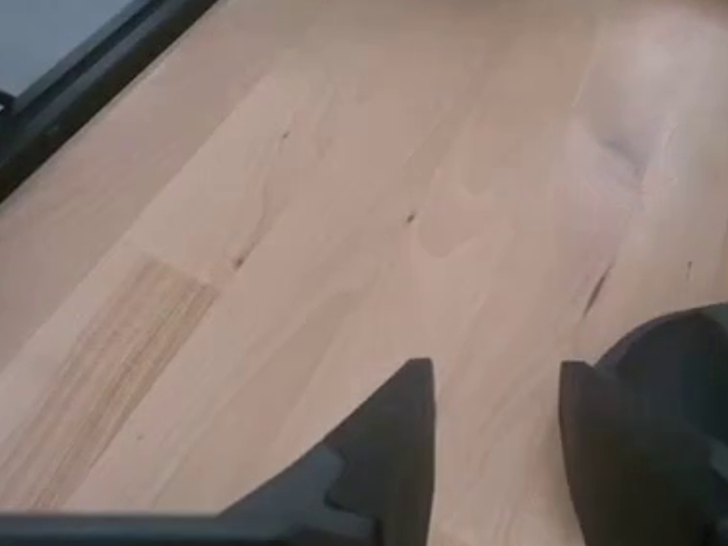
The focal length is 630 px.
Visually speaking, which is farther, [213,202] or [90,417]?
[213,202]

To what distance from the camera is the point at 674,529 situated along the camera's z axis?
0.061 m

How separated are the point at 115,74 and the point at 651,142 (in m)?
0.267

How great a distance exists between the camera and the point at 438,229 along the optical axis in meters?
0.277

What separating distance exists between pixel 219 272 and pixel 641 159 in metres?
0.218

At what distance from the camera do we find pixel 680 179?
310 millimetres

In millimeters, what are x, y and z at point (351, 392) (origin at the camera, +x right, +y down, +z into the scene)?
(-4, 45, 236)

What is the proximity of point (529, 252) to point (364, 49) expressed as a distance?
0.140m

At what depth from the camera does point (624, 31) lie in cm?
36.4

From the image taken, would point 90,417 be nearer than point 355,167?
Yes

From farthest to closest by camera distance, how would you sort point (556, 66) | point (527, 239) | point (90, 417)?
point (556, 66) → point (527, 239) → point (90, 417)

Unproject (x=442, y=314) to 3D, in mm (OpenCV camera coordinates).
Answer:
(33, 17, 256)

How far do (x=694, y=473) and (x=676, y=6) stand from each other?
40.6cm

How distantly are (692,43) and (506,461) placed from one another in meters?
0.294

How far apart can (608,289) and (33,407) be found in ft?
0.756

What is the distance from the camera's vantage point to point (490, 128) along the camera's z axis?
311 millimetres

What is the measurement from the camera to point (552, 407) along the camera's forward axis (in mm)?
240

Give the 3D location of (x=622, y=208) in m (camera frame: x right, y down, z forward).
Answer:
(0.127, -0.032, 0.296)

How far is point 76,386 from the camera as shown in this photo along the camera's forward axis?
22.7cm

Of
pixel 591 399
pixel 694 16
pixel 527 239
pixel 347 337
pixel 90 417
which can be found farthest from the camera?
pixel 694 16

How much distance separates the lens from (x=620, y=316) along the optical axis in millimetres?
265

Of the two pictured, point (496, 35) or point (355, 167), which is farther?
point (496, 35)

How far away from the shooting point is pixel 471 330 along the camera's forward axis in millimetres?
254
